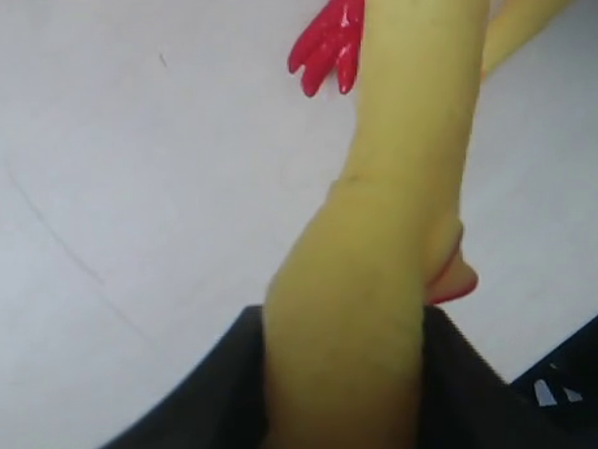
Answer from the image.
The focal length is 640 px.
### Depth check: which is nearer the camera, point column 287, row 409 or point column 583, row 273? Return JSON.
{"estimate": "point column 287, row 409"}

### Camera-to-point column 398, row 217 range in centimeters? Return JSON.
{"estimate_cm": 10.2}

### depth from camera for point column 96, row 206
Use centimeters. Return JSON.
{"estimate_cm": 25.4}

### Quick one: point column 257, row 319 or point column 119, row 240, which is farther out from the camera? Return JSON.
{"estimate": "point column 119, row 240"}

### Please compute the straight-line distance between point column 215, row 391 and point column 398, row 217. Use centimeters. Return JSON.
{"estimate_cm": 3.9}

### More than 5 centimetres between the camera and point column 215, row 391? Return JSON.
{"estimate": true}

